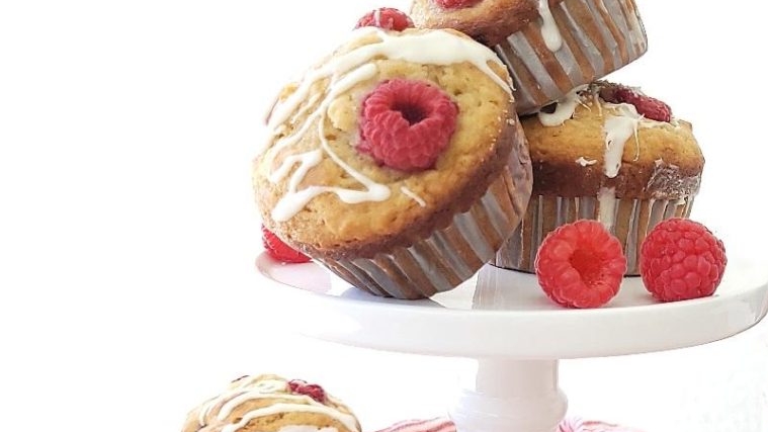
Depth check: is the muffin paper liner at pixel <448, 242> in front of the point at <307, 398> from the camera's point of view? Yes.
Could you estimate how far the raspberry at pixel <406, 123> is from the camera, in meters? That's 0.573 m.
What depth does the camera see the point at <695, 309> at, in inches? Roughly 23.0 in.
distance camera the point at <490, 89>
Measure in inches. Depth: 23.1 in.
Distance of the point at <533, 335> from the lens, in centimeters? Roughly 56.7 cm.
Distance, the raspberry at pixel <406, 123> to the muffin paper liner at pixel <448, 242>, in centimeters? Somewhere around 3.6 cm.
